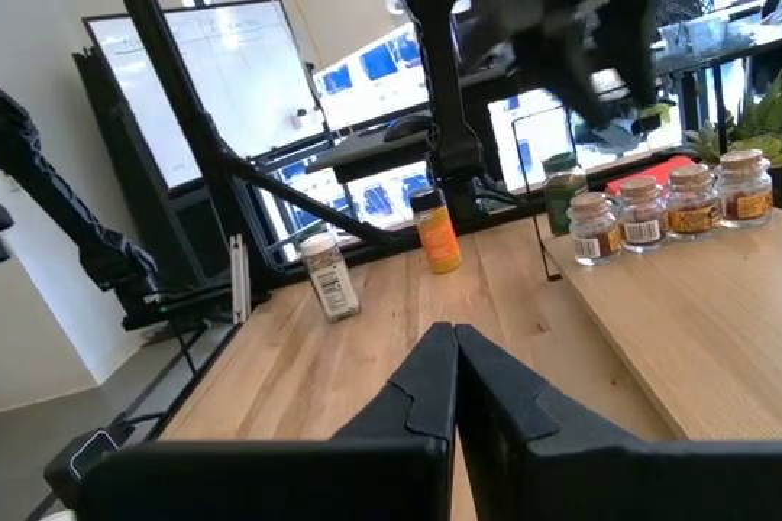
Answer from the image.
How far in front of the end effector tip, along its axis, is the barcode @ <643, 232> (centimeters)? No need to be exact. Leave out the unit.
30

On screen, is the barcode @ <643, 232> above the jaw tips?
yes

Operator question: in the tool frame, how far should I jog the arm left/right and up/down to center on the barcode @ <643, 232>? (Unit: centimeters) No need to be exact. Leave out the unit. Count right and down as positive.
[+20, +7]

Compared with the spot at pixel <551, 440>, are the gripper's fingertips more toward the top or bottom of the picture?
top

